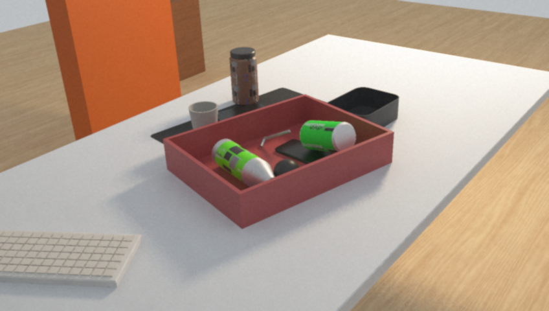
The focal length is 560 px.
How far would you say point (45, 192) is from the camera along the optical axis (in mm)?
1185

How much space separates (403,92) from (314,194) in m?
0.62

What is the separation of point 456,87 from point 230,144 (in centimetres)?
77.6

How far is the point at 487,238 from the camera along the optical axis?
7.213 ft

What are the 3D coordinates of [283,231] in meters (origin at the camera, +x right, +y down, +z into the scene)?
(0.016, 0.139, 1.030)

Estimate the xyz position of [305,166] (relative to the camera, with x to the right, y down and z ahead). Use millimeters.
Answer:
(59, 21, 1092)

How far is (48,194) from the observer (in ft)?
3.86

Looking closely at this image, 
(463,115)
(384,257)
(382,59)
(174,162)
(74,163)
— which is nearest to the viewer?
(384,257)

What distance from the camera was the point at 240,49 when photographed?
5.048ft

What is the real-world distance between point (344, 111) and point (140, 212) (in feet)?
1.72

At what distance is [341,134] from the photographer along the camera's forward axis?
1185mm

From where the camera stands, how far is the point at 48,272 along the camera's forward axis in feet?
3.02

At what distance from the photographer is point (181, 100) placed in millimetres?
1623

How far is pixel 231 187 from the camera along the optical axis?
3.376 ft

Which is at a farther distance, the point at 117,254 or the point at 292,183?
the point at 292,183

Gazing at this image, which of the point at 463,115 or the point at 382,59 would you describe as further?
the point at 382,59

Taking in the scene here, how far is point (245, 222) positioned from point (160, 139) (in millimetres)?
453
